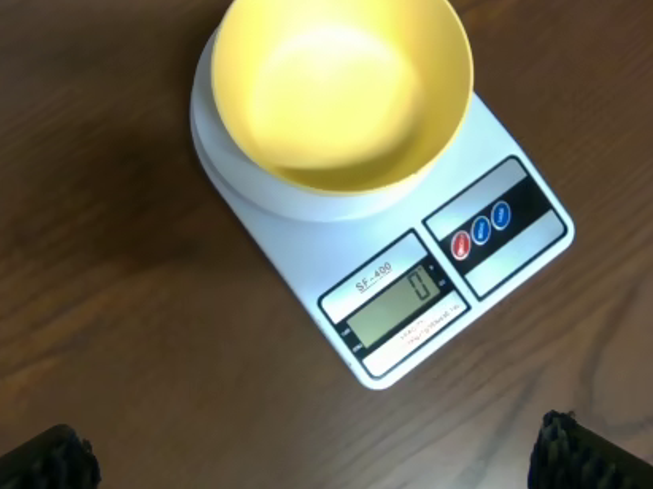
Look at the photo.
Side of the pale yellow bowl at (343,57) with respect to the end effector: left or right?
right
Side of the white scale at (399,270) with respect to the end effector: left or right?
right
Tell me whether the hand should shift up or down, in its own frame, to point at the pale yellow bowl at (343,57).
up
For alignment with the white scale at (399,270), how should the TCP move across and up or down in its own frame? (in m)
right by 0.047, then down by 0.053
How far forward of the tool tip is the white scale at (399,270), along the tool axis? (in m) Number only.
0.184
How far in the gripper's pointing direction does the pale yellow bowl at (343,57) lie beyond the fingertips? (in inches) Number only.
9.1
